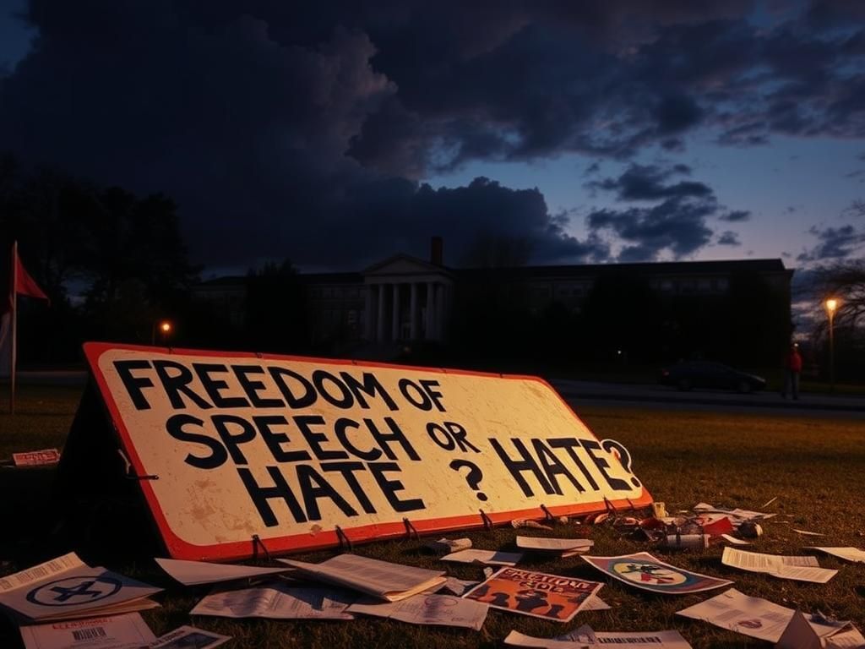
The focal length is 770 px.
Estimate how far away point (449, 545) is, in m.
4.67
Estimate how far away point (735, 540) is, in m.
5.05
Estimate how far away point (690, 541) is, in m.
4.84
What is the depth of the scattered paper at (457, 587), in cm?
383.6
